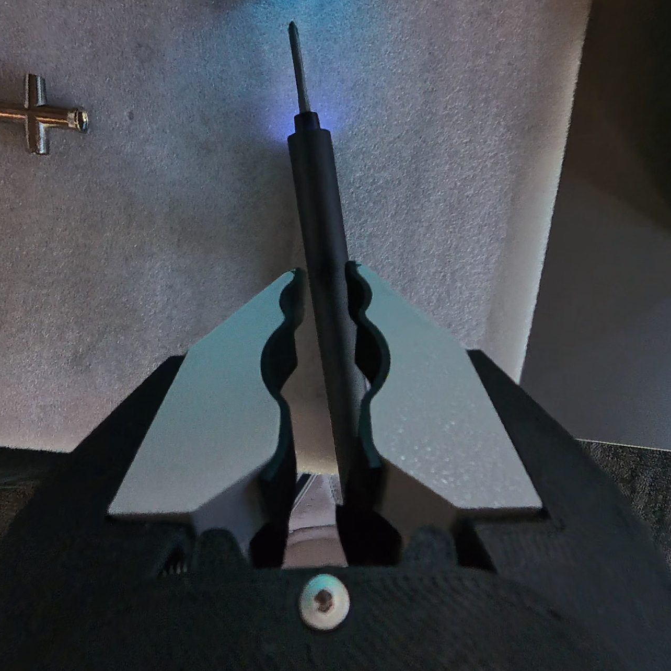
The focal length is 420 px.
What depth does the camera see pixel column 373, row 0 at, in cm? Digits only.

15.3

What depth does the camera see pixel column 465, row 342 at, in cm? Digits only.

18.4

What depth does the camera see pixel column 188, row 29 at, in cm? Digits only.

14.9

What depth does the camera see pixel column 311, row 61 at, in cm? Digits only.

15.5

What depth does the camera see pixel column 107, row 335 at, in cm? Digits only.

16.8

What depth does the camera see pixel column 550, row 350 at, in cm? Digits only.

19.1

